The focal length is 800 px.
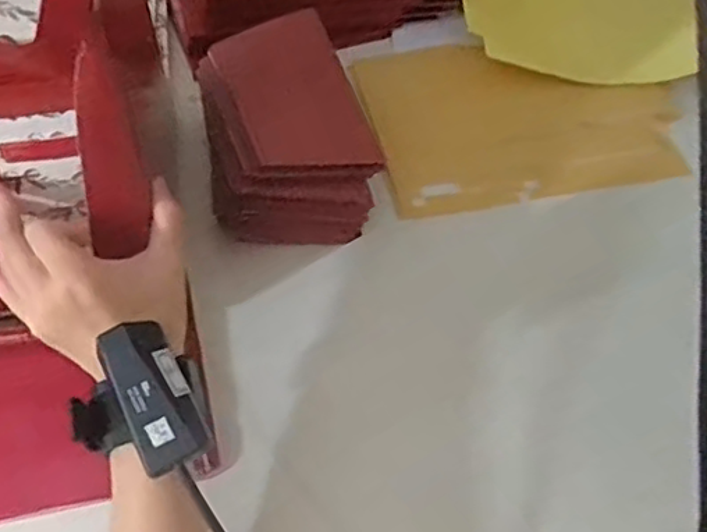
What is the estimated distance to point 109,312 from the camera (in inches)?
16.01

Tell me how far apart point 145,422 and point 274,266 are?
222mm

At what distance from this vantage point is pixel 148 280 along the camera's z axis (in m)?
0.42

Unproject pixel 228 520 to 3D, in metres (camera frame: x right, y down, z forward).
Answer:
(-0.073, 0.149, 0.468)

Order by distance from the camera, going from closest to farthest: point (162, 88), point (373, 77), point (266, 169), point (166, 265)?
point (166, 265), point (266, 169), point (162, 88), point (373, 77)

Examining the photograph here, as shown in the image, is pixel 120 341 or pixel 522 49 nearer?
pixel 120 341

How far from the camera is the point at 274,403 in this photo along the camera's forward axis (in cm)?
52.0

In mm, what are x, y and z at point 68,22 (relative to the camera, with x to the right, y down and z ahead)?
(-123, -105, 336)

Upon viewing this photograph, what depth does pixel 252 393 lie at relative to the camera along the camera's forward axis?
20.57 inches

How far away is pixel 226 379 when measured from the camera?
0.52m

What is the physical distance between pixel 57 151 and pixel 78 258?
0.220 ft

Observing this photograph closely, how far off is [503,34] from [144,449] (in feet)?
1.56

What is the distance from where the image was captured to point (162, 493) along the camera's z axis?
1.263ft

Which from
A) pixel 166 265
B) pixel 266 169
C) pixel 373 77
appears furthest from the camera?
pixel 373 77

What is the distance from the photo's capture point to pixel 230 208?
1.834 feet

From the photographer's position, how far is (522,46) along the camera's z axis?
673 mm

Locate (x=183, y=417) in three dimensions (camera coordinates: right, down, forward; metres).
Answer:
(-0.080, 0.070, 0.369)

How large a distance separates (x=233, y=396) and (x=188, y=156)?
220 mm

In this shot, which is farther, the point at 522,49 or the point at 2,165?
the point at 522,49

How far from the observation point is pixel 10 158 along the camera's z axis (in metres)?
0.43

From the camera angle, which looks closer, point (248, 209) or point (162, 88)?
point (248, 209)

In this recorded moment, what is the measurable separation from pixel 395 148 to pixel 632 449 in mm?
362

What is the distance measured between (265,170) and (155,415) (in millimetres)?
217
